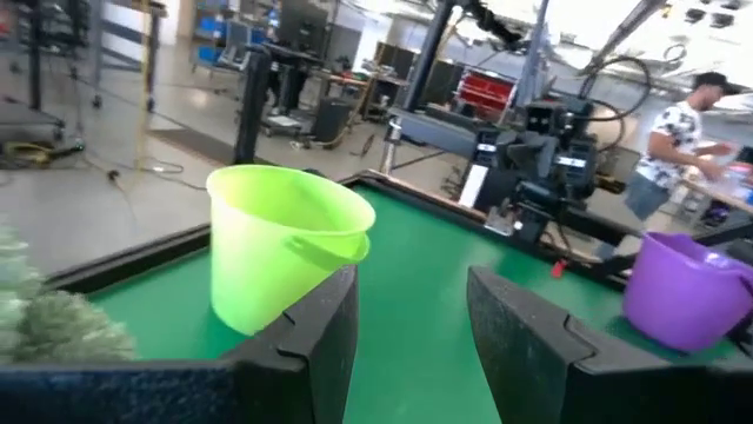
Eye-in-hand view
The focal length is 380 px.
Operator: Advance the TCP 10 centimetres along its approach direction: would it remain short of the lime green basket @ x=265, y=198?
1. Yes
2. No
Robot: 1. Yes
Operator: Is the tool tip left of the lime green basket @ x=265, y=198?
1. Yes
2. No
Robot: 2. No
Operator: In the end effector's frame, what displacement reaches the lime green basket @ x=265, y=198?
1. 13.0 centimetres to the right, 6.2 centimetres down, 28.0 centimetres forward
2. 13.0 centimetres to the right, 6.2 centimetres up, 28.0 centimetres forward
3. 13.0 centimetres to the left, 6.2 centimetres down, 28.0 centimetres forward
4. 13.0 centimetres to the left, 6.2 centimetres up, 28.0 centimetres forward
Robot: 3. 13.0 centimetres to the left, 6.2 centimetres down, 28.0 centimetres forward
